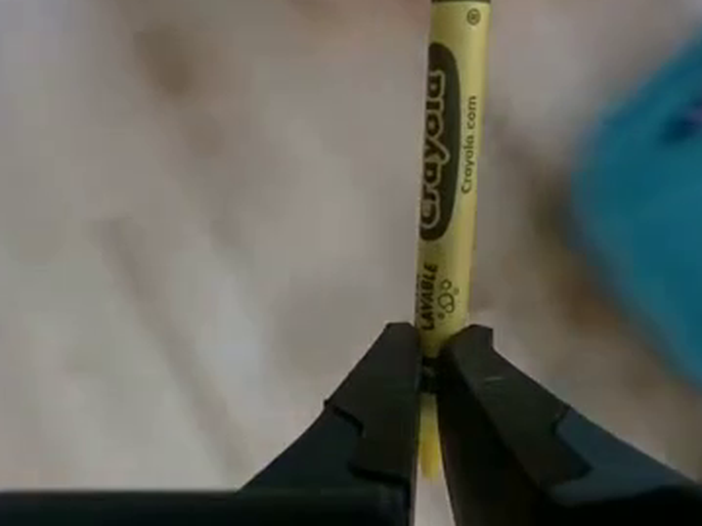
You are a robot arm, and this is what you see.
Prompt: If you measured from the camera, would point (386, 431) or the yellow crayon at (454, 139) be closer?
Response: point (386, 431)

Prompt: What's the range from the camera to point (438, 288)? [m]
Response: roughly 0.098 m

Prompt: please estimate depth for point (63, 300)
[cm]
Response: roughly 27.0 cm

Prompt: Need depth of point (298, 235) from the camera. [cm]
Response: roughly 27.0 cm

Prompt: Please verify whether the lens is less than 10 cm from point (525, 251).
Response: no

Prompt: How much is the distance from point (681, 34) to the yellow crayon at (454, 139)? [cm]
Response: roughly 23.4 cm

